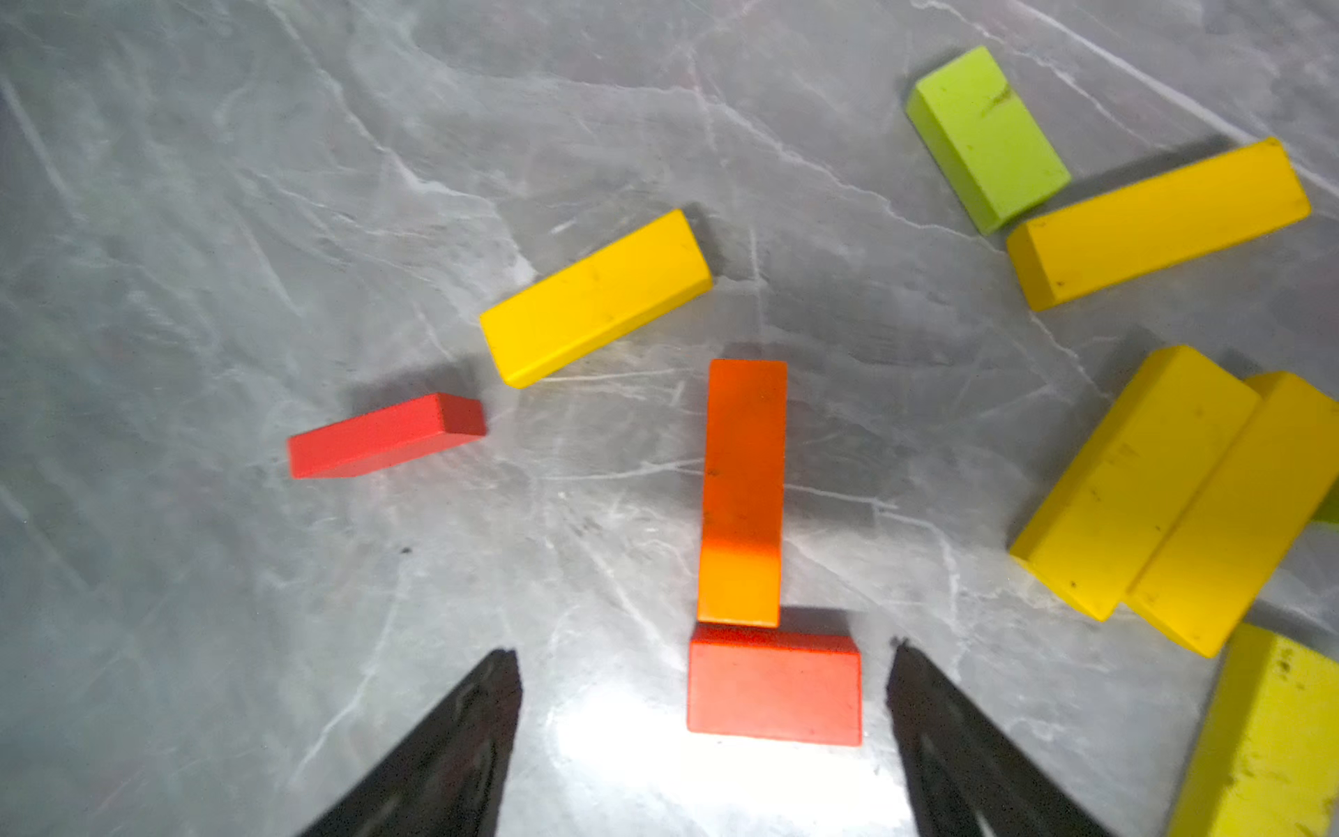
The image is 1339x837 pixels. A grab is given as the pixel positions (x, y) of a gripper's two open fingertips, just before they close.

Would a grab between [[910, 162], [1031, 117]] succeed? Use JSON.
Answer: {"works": true}

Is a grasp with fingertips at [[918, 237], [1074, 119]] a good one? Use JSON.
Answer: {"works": true}

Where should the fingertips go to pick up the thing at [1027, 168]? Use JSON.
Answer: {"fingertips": [[919, 183], [1036, 116]]}

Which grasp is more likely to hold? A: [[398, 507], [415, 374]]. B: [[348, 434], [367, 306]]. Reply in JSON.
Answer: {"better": "A", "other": "finger_hits_object"}

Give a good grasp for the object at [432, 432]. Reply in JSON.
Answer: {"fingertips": [[399, 393], [415, 488]]}

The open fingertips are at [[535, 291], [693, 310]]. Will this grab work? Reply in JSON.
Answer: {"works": false, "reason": "too_narrow"}

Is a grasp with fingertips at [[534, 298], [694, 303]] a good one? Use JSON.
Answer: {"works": false, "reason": "too_narrow"}

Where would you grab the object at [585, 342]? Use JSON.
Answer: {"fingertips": [[575, 250], [625, 366]]}

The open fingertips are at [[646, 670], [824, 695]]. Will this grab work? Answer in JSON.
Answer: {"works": false, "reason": "misses"}

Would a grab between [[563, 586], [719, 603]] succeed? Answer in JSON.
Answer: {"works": false, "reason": "finger_hits_object"}

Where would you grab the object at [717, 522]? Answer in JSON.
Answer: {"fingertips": [[676, 483], [807, 490]]}

